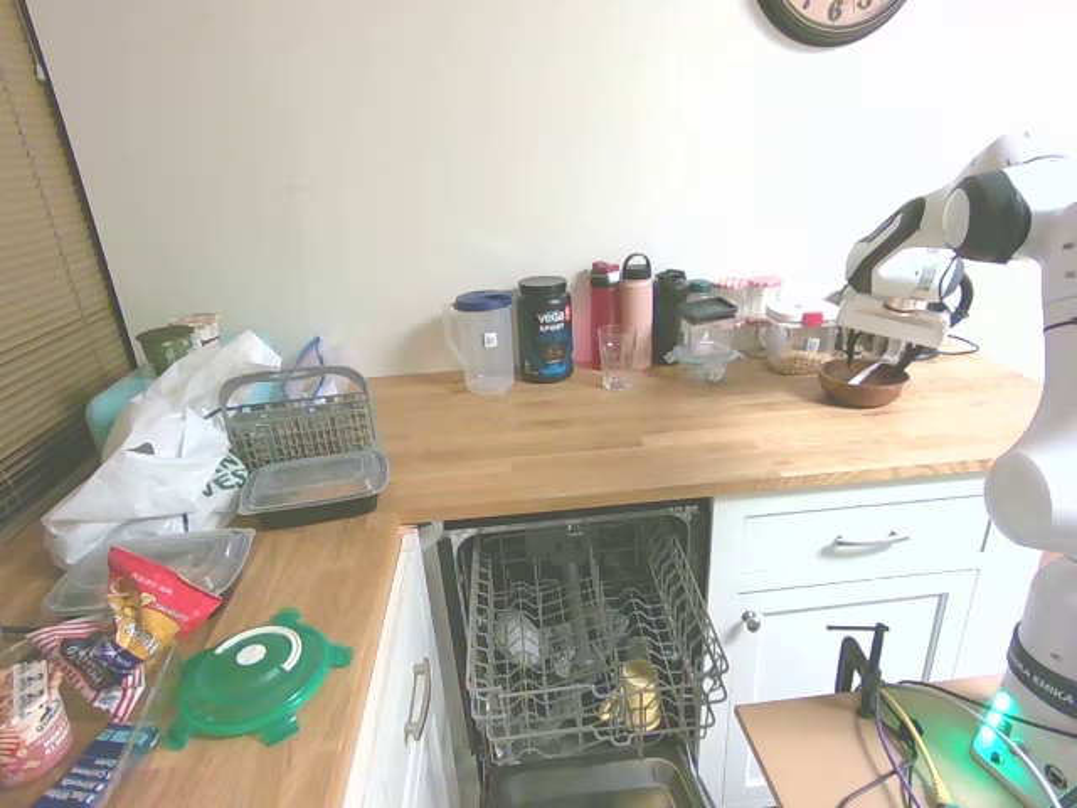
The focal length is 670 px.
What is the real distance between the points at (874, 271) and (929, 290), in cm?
10.0
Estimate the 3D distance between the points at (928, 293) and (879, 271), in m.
0.095
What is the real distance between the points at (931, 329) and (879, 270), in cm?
25.4
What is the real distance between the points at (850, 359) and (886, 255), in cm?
36.6
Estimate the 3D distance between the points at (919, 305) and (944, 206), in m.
0.345
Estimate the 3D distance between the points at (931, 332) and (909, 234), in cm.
36.3
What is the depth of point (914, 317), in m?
1.267
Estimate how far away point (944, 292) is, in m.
1.114
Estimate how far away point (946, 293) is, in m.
1.117
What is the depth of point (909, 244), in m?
1.003
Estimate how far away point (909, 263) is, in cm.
111.4
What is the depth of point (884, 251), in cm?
104.8
